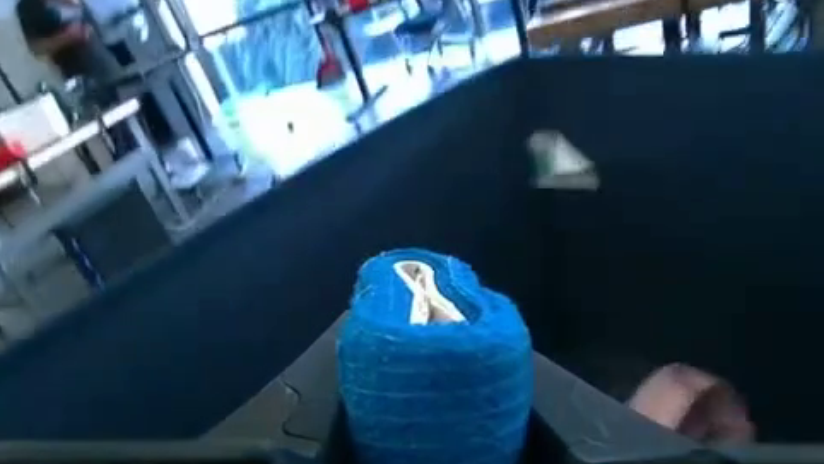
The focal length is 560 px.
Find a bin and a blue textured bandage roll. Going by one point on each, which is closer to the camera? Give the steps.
Bin: at (636, 220), depth ≈ 32.1 cm
Blue textured bandage roll: at (440, 367), depth ≈ 6.4 cm
Comparison: 6.4 < 32.1
Answer: blue textured bandage roll
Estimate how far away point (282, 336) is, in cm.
25.4
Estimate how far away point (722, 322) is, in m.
0.312
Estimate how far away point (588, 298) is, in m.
0.364
